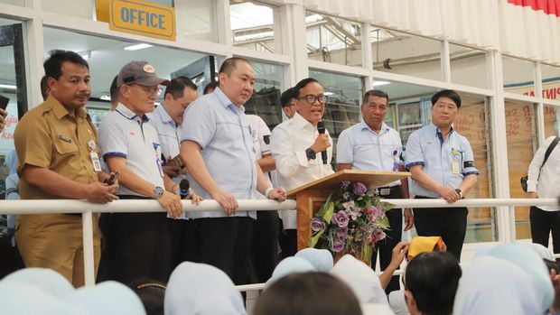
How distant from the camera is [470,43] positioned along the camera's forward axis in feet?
25.5

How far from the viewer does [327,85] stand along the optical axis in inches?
262

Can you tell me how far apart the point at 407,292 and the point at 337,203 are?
1386 millimetres

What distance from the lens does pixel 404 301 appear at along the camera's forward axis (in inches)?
102

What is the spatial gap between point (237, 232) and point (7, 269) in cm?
101

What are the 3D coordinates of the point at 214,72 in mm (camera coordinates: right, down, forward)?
(-503, -652, 5754)

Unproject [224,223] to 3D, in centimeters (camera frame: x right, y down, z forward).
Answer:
(-25, 29, 331)

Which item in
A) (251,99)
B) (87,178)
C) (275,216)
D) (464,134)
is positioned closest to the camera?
(87,178)

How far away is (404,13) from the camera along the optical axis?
23.4 feet

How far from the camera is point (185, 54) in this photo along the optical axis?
561cm

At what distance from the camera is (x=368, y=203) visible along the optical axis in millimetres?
3486

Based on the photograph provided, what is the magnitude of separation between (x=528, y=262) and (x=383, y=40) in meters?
5.74

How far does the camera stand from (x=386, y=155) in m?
4.73

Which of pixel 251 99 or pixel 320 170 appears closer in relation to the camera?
pixel 320 170

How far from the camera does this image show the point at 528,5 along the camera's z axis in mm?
8367

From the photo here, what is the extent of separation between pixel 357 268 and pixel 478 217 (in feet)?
20.6

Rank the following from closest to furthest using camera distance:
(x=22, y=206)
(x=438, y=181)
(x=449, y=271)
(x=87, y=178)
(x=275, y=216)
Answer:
1. (x=449, y=271)
2. (x=22, y=206)
3. (x=87, y=178)
4. (x=275, y=216)
5. (x=438, y=181)

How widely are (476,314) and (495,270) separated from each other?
10cm

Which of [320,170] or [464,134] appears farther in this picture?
[464,134]

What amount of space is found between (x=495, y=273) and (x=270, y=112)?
4.64 m

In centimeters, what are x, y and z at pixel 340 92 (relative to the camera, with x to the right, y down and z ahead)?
(54, -59, 677)

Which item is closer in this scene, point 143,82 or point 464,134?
point 143,82

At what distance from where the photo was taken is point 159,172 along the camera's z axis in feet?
11.1
